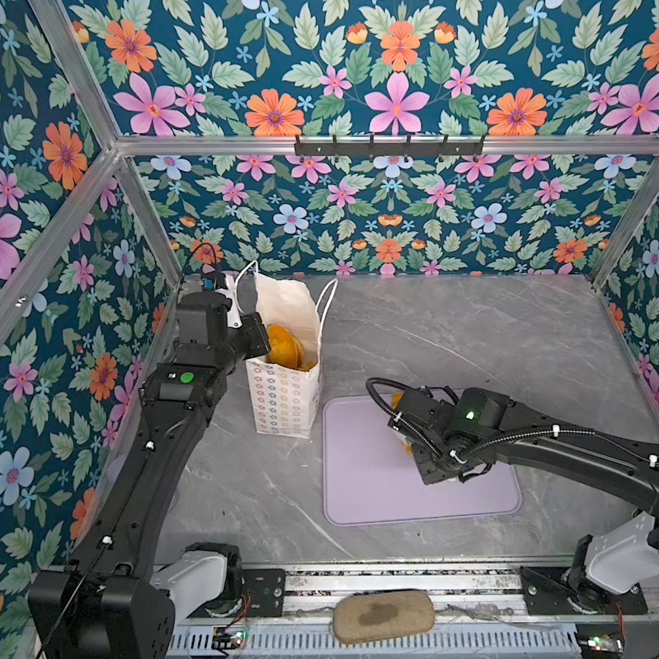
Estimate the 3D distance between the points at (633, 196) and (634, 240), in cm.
11.8
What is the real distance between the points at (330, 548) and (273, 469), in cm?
19.3
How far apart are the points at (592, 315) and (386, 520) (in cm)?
75.4
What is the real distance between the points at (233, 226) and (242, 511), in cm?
68.4
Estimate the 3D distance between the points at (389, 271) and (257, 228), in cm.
38.4
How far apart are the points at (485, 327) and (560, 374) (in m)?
0.211
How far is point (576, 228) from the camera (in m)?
1.140
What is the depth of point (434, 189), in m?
1.056
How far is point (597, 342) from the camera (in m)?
1.089
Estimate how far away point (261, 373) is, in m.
0.765
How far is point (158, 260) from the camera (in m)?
1.189
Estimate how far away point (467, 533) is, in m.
0.823
